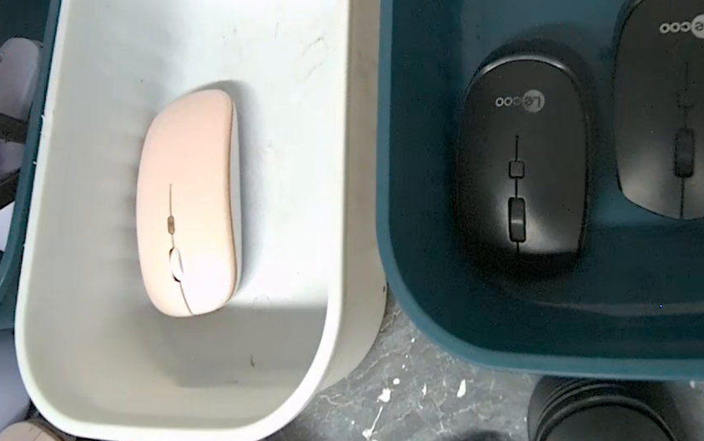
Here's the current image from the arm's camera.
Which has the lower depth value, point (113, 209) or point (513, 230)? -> point (513, 230)
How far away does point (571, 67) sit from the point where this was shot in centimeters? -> 21.3
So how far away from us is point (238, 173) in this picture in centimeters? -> 30.6
